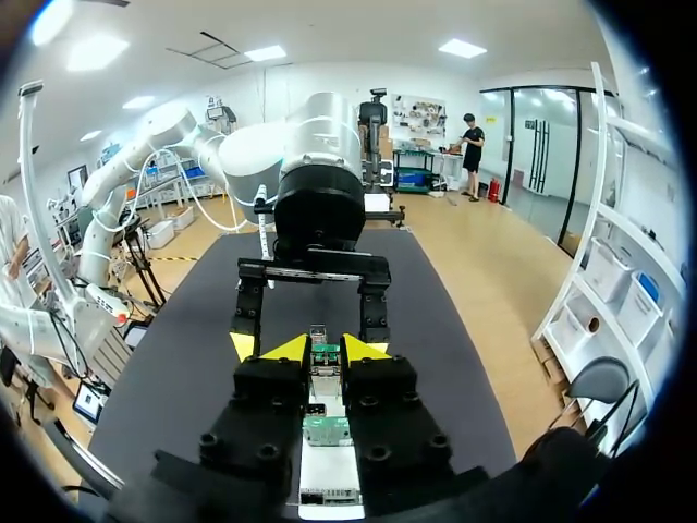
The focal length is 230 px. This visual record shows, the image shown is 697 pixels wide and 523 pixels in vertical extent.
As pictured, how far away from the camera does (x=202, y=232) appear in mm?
2636

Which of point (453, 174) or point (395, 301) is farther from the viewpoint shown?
point (453, 174)

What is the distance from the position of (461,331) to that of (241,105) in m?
4.313

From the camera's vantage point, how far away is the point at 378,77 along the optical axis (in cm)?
296.8

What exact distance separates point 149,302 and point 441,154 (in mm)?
4551

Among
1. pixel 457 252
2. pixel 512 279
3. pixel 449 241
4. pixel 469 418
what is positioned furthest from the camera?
pixel 449 241

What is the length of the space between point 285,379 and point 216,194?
4.453m

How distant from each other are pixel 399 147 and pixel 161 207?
164.00 inches

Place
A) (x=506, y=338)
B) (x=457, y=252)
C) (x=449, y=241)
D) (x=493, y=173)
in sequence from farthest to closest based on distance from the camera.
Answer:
(x=493, y=173)
(x=449, y=241)
(x=457, y=252)
(x=506, y=338)

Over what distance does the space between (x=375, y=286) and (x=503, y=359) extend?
1.367m

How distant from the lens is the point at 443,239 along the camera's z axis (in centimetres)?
220.7

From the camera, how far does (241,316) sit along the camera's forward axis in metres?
0.167

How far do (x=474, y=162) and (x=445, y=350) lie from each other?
3976mm

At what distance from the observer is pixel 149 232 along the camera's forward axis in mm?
2306

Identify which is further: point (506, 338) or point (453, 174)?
point (453, 174)

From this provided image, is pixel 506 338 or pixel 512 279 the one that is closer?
pixel 506 338

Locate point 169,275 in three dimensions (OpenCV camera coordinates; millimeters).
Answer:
(-1613, 202, 1823)

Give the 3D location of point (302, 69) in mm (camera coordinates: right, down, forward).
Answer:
(-533, -3065, 2863)

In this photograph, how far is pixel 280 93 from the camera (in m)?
3.078

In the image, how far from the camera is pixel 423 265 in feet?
1.852

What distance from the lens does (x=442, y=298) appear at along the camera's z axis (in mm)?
454

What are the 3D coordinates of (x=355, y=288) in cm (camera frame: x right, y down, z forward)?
(4.7, 7.5, 50.6)

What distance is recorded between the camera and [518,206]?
9.932 feet
